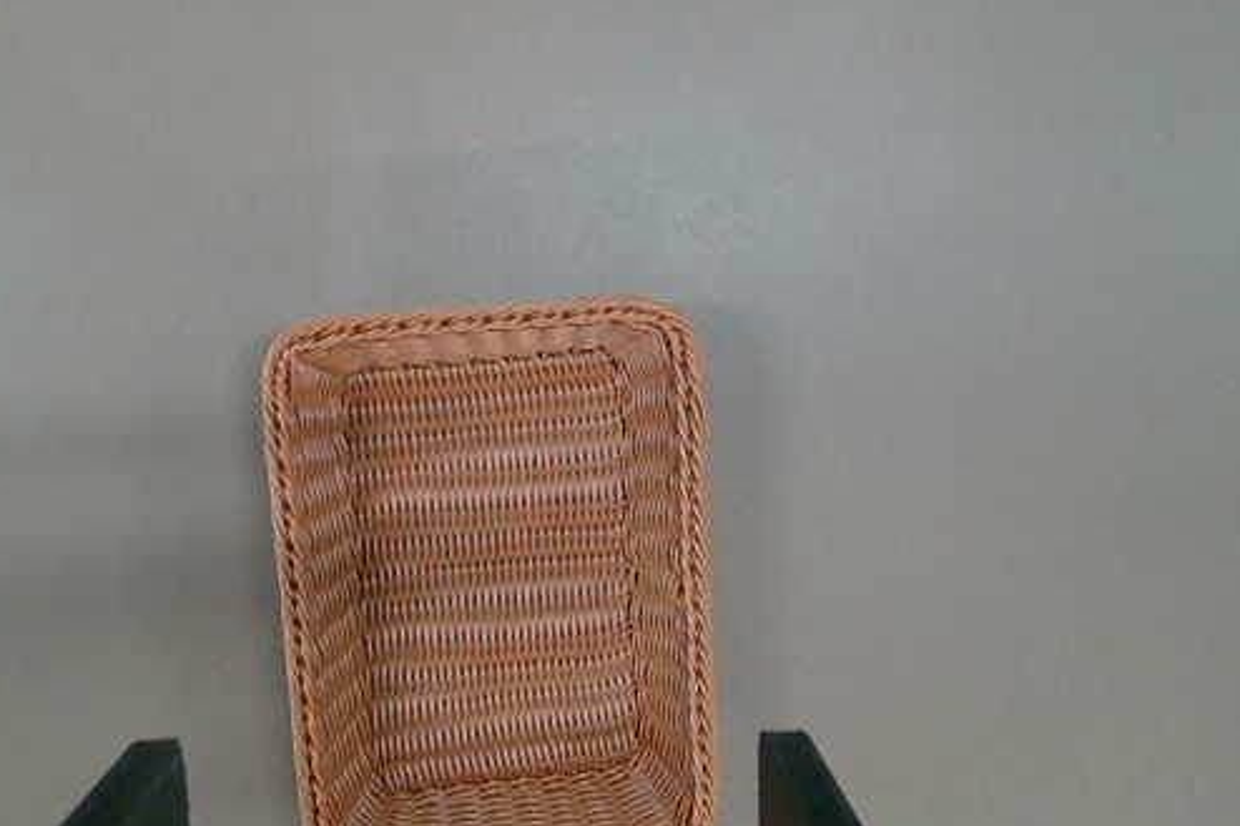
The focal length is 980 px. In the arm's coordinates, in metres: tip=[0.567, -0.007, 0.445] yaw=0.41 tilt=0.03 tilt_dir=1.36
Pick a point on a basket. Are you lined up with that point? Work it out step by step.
Basket: pixel (490, 468)
Going straight down, the gripper lands at: (502, 428)
Error right in the image ≈ -0.007 m
Error up in the image ≈ -0.024 m
Image right, in the arm's axes = (cos(yaw), sin(yaw)) = (cos(0.41), sin(0.41)) = (0.917, 0.399)
Image up, in the arm's axes = (-sin(yaw), cos(yaw)) = (-0.399, 0.917)
Move = error right · image right + error up · image up = -0.007 · (0.917, 0.399) + (-0.024) · (-0.399, 0.917) = (0.003, -0.025) m
Target = tip + move = (0.567, -0.007) + (0.003, -0.025) = (0.570, -0.032) m
Distance to move = √(0.003² + (-0.025)²) = 0.025 m
Lined up (within 0.02 m)? 0.025 ≥ 0.02, so no
